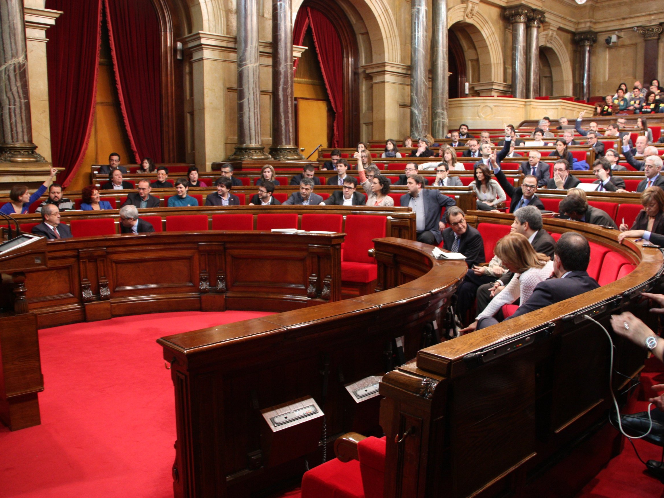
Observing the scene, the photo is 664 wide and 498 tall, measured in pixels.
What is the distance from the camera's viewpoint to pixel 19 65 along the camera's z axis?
763 cm

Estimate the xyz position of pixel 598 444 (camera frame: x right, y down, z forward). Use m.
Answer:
(0.98, 0.72, 2.11)

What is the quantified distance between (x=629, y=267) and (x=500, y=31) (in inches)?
626

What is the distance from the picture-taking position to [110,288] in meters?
4.88

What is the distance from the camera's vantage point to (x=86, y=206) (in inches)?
241

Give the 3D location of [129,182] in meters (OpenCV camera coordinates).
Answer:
(-3.09, -1.02, 8.73)

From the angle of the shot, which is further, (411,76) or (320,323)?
(411,76)

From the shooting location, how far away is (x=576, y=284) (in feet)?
7.72

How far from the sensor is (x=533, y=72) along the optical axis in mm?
17152

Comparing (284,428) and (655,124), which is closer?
(284,428)

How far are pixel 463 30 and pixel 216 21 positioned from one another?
890cm

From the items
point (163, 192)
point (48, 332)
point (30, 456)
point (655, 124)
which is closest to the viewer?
point (30, 456)

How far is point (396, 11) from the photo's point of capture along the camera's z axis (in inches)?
545

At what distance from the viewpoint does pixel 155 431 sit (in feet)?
9.33

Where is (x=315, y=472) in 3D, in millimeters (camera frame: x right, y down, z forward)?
(-50, 687, 1762)

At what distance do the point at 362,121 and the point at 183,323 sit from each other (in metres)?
10.6

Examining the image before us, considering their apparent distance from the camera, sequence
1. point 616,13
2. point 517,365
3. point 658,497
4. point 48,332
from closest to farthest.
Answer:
1. point 517,365
2. point 658,497
3. point 48,332
4. point 616,13

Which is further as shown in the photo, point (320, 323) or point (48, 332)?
point (48, 332)

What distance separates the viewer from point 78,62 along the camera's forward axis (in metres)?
9.83

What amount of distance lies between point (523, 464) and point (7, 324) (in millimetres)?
2504

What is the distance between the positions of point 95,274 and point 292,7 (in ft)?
26.1

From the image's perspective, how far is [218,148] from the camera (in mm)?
10827

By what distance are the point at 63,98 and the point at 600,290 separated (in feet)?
32.3
